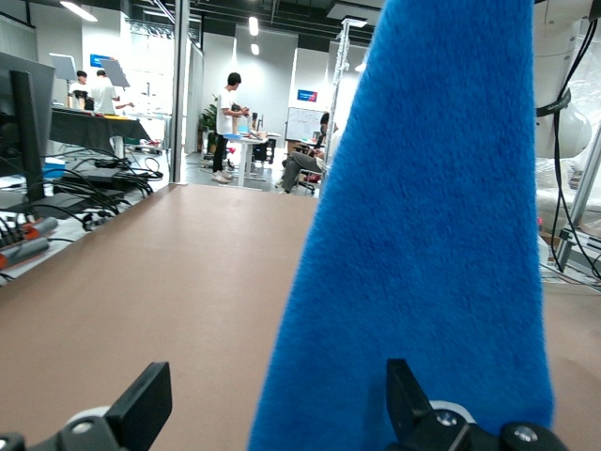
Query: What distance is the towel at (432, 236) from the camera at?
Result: ~164 millimeters
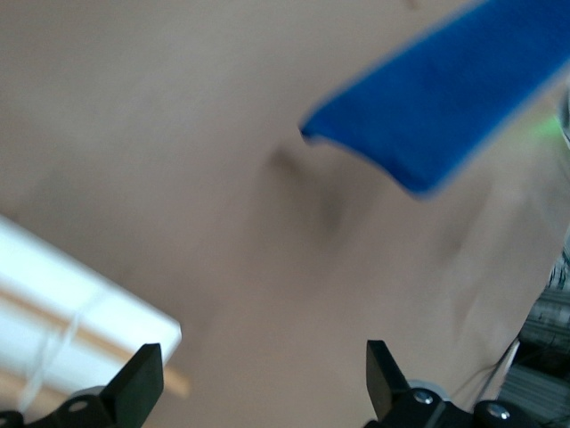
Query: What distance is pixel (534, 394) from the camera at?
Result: ~1376 millimeters
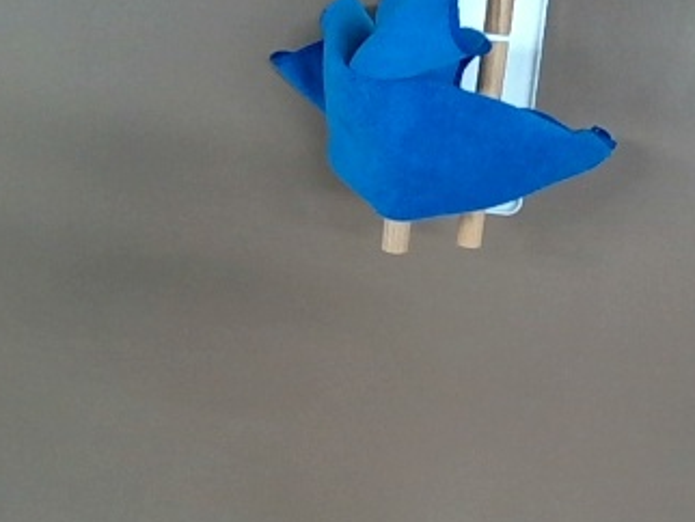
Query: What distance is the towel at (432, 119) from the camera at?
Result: ~433 millimeters
